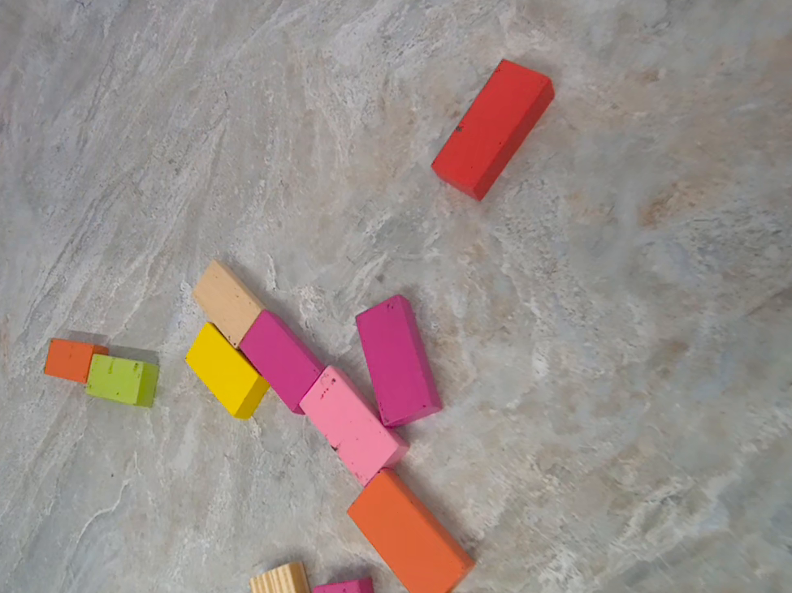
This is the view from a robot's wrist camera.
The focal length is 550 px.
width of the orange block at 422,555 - 0.033 m
